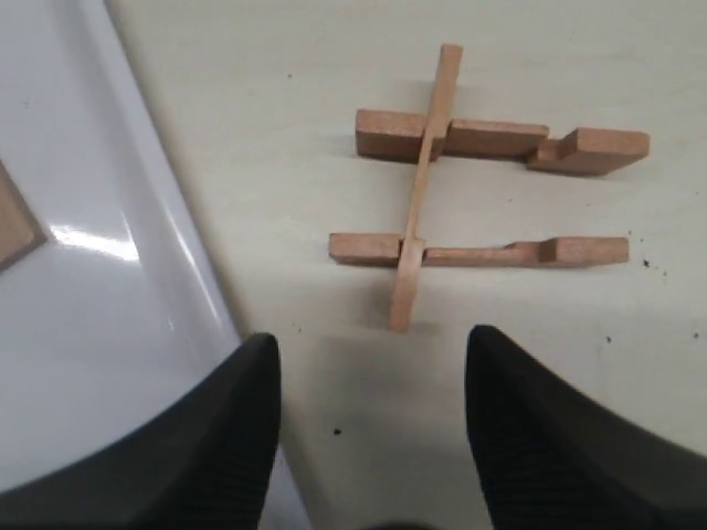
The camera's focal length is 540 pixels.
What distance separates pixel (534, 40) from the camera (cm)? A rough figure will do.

17

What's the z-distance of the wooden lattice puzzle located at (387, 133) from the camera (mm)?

147

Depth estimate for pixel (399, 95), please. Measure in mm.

170

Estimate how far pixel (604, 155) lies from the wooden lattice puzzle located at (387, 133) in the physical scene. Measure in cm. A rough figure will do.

6

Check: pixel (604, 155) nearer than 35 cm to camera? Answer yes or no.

Yes

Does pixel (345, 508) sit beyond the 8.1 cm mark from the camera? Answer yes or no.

Yes

